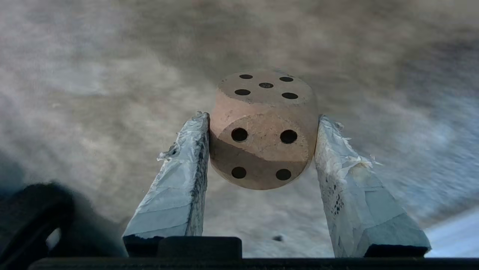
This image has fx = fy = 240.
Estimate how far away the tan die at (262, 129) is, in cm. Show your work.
Real span ≈ 5.7 cm
Opposite edges: (210, 126), (316, 133)
Span in the image = √((316 - 210)² + (133 - 126)²) = 106 px
Distance from the camera = focal length × real span / span in the image = 240 × 5.7 / 106 = 12.9 cm
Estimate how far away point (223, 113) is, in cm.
12.7
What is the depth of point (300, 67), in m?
0.206
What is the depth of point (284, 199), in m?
0.288
